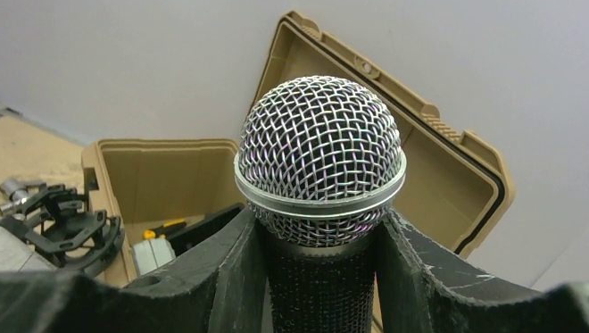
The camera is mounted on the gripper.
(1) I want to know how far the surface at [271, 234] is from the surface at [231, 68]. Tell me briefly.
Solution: Somewhere around 62.4 centimeters.
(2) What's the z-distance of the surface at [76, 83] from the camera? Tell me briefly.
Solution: Its depth is about 82.1 centimeters.
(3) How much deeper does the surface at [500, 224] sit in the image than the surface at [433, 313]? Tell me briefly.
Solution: Roughly 60.2 centimeters.
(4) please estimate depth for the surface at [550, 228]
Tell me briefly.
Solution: The surface at [550, 228] sits about 64.4 centimeters away.
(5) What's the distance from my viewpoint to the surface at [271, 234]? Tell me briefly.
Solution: The depth is 11.4 centimeters.
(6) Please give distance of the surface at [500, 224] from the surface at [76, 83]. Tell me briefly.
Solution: I get 87.2 centimeters.
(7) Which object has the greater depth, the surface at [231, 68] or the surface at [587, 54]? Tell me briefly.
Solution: The surface at [231, 68], it's more distant.
